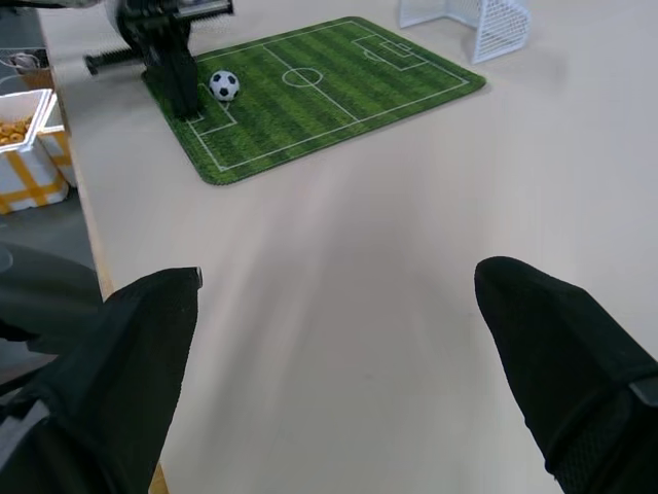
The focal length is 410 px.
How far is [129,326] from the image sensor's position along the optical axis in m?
0.069

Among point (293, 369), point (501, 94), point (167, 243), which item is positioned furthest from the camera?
point (501, 94)

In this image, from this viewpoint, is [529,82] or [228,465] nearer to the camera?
[228,465]

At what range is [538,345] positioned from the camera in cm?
7.6

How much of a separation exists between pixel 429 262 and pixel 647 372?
0.473 ft

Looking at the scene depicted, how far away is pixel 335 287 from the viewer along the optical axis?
19.5 centimetres

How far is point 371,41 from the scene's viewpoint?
0.390 m

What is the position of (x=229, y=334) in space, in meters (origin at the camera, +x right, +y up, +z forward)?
(-0.041, -0.040, 0.181)

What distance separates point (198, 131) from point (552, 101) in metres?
0.267

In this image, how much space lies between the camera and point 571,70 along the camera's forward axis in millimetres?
335

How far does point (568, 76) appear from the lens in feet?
1.077

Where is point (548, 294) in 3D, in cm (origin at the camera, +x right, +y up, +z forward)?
(4.3, -0.9, 7.5)

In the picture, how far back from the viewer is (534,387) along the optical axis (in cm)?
7.8

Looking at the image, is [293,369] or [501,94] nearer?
[293,369]

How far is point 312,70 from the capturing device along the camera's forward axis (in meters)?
0.354

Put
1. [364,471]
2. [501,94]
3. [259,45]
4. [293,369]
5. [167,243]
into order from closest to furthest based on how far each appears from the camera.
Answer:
[364,471] → [293,369] → [167,243] → [501,94] → [259,45]

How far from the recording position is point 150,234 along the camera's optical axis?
0.229 m

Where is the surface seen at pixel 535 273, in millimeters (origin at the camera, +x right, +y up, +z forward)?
(45, -6, 85)

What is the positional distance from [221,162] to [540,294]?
22.9 centimetres

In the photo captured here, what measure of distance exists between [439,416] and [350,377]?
37mm

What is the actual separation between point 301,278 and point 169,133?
175 millimetres

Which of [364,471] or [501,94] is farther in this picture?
[501,94]

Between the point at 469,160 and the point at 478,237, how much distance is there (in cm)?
6.9
